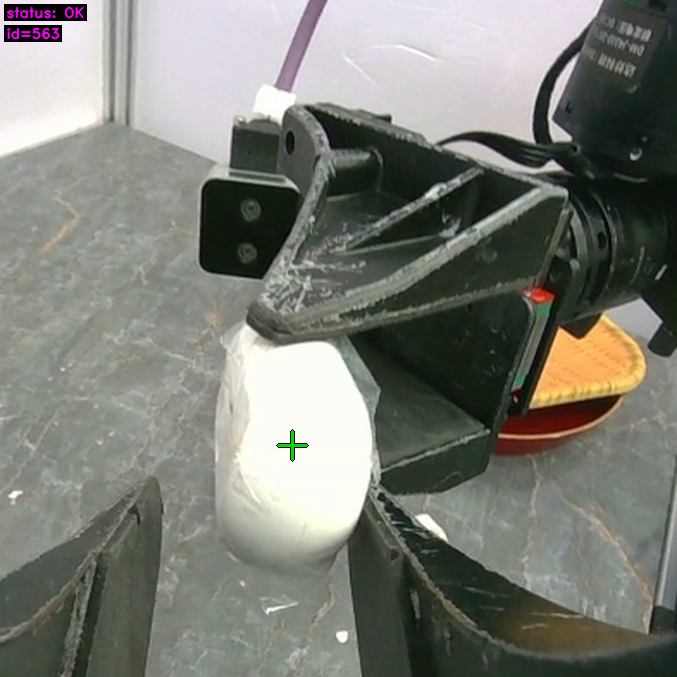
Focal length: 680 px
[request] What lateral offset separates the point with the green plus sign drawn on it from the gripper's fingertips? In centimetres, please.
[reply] 0.6 to the right
